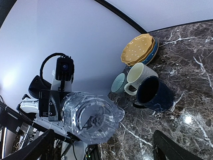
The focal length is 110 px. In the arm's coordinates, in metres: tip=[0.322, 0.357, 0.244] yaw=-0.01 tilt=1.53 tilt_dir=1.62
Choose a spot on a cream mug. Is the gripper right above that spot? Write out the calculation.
Cream mug: at (140, 76)
Going straight down, the gripper lands at: (190, 156)
Error right in the image: about 0.004 m
Error up in the image: about 0.274 m
Image right, in the arm's axes = (cos(yaw), sin(yaw)) = (cos(-0.01), sin(-0.01)) = (1.000, -0.010)
Image up, in the arm's axes = (-sin(yaw), cos(yaw)) = (0.010, 1.000)
Move = error right * image right + error up * image up = 0.004 * (1.000, -0.010) + 0.274 * (0.010, 1.000) = (0.007, 0.274) m
New position = tip + move = (0.322, 0.357) + (0.007, 0.274) = (0.329, 0.631) m
Distance to move = sqrt(0.007^2 + 0.274^2) = 0.274 m
Lined up (within 0.02 m)? 0.274 >= 0.02, so no
